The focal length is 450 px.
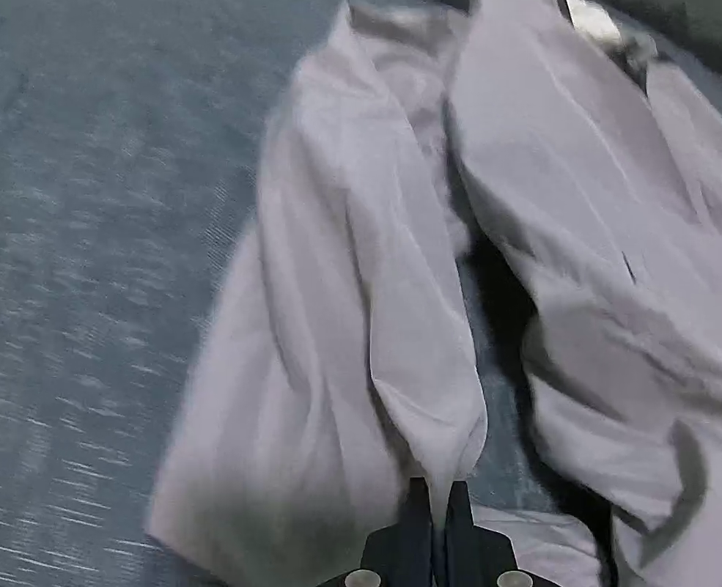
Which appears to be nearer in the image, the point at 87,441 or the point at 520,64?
the point at 87,441

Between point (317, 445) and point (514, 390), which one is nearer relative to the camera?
point (317, 445)

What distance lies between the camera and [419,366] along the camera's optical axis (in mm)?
138

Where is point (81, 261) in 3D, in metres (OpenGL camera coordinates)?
(-0.122, 0.019, -0.169)

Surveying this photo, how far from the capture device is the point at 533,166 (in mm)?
197

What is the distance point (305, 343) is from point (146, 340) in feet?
0.216

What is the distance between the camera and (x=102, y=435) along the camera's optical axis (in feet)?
0.449

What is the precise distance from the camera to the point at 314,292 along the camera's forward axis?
158 mm

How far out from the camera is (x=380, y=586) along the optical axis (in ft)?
0.218

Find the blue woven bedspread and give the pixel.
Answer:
(30, 237)

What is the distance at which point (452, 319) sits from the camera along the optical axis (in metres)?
0.144

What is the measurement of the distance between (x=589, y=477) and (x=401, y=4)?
424 millimetres

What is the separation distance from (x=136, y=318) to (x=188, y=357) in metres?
0.028

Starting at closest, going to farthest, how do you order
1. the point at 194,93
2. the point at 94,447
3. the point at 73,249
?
the point at 94,447, the point at 73,249, the point at 194,93

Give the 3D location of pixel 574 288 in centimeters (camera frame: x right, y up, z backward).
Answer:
(8.2, 0.4, -16.1)

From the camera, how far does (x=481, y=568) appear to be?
7.3 centimetres

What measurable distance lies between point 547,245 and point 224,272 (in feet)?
0.431

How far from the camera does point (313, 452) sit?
0.450 ft
